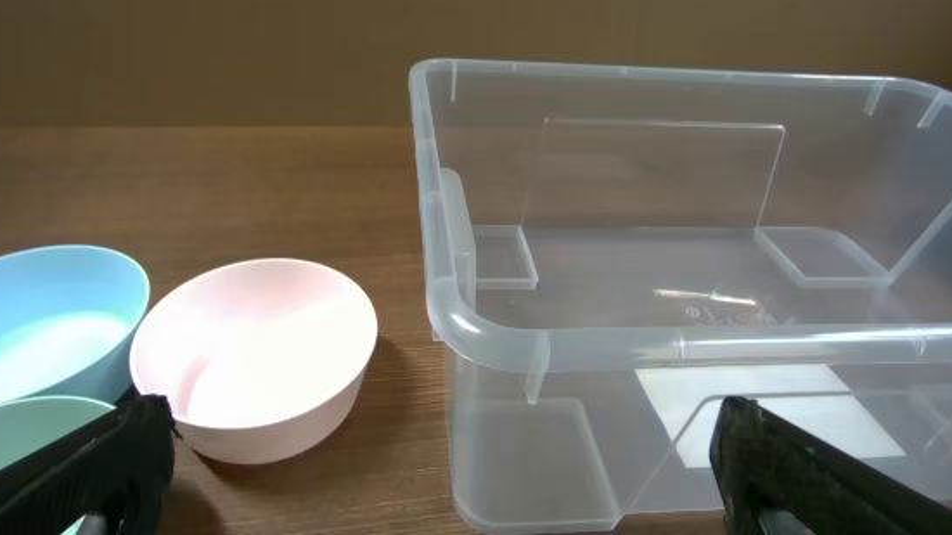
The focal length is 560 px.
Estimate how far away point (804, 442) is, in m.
0.074
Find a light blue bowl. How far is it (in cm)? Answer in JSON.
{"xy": [16, 329], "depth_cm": 32.8}
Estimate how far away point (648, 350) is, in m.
0.166
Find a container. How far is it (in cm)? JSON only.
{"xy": [712, 232], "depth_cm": 46.3}
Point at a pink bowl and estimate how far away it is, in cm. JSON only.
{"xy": [255, 341], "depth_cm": 33.0}
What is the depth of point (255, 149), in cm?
55.3
